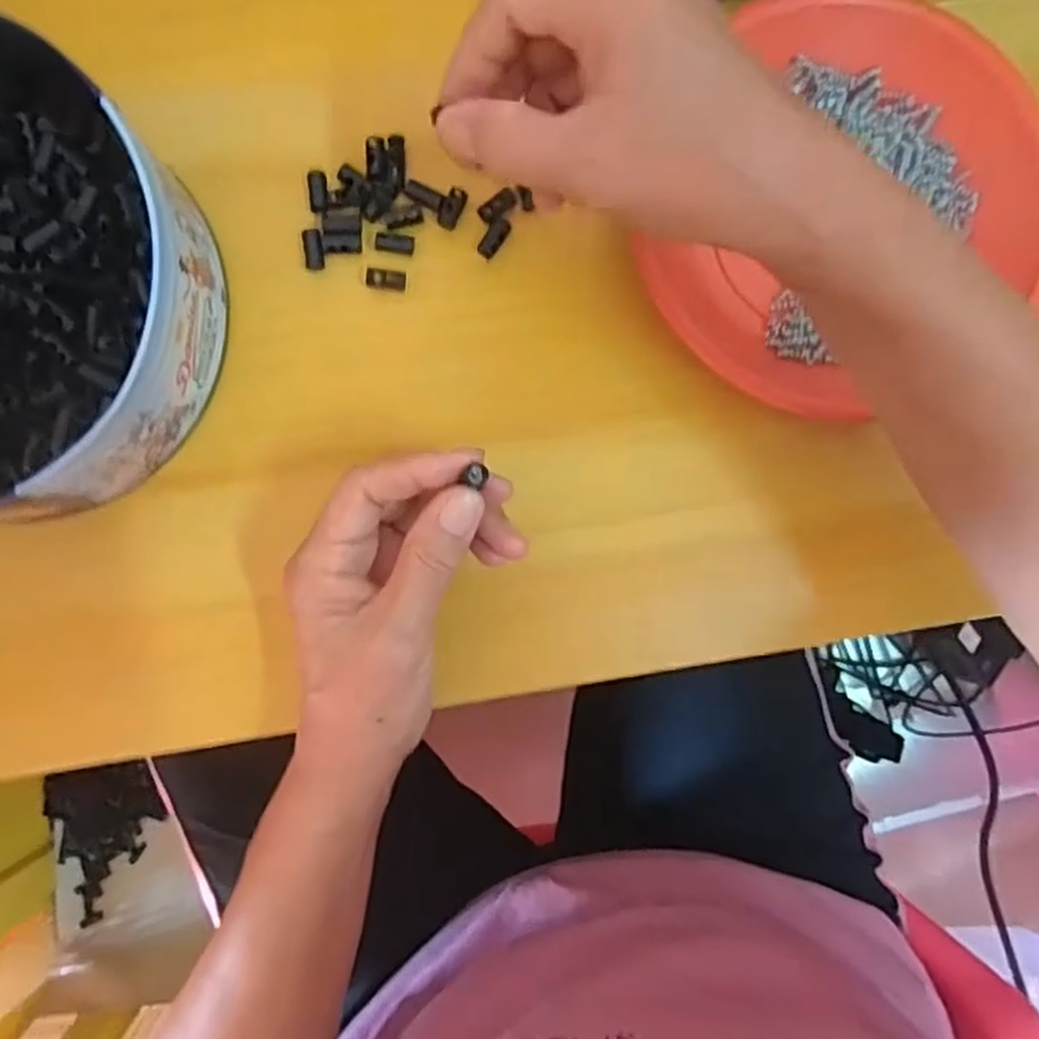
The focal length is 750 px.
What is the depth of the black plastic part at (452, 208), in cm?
35.2
